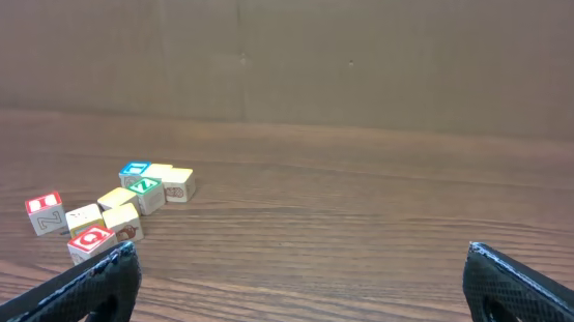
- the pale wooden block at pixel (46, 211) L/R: left
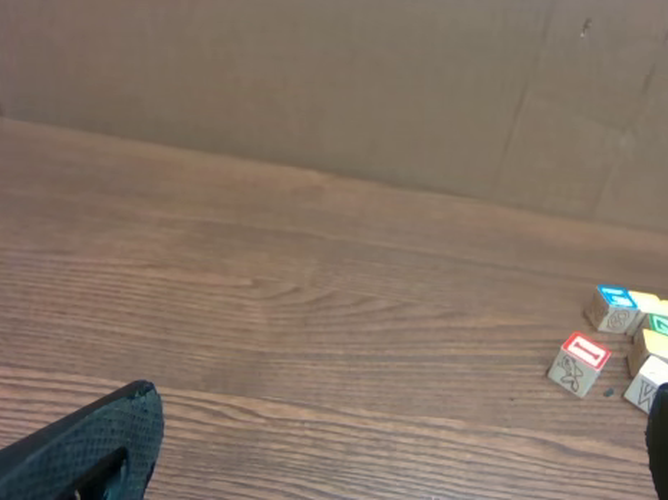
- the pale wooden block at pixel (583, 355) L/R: right
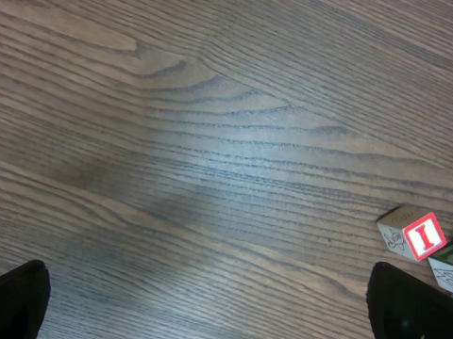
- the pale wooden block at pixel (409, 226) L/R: right
